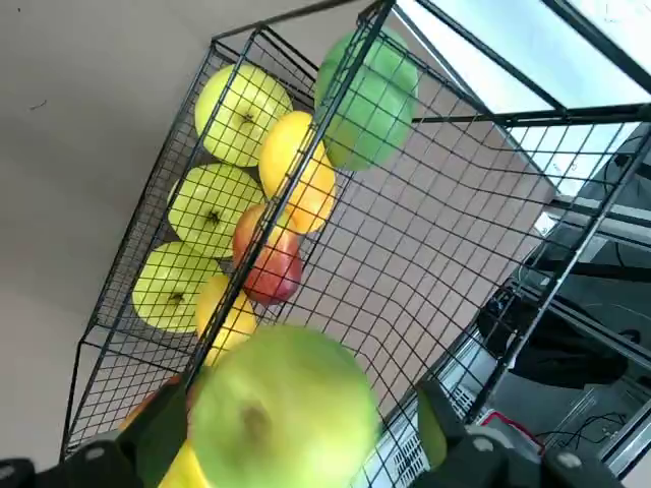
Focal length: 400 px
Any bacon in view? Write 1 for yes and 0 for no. 0
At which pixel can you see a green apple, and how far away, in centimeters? x=285, y=411, 14 centimeters
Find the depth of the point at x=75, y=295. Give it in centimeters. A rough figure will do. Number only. 52
